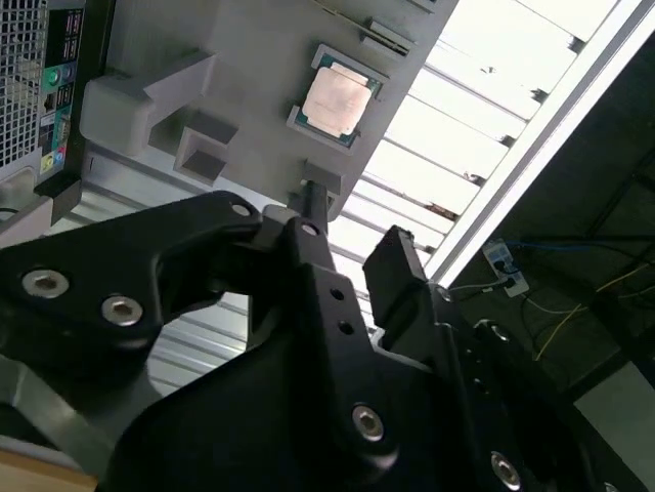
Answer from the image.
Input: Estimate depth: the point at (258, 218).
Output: ~11.2cm
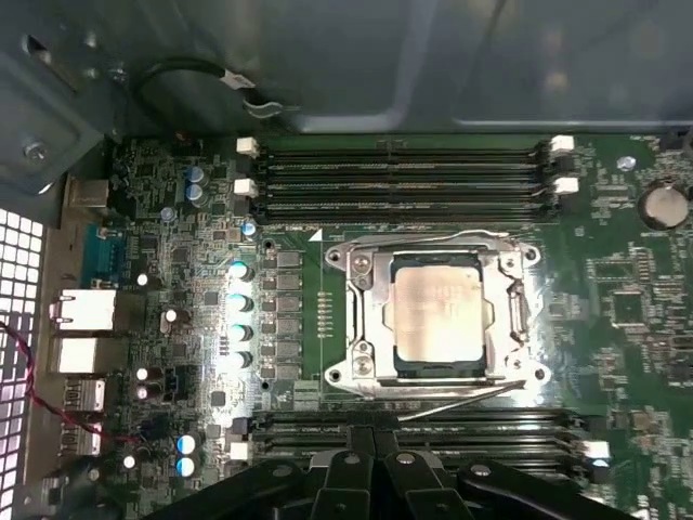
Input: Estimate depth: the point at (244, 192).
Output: ~19.5cm
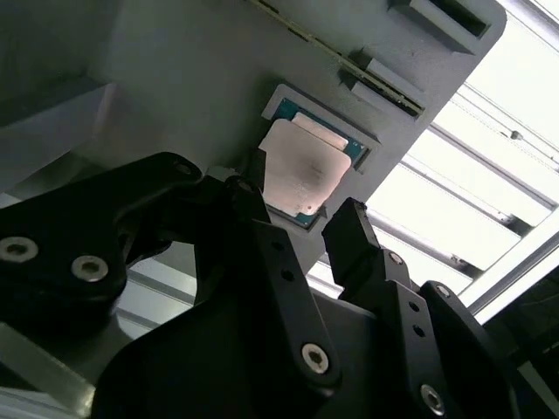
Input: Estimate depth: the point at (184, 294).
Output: ~23.9cm
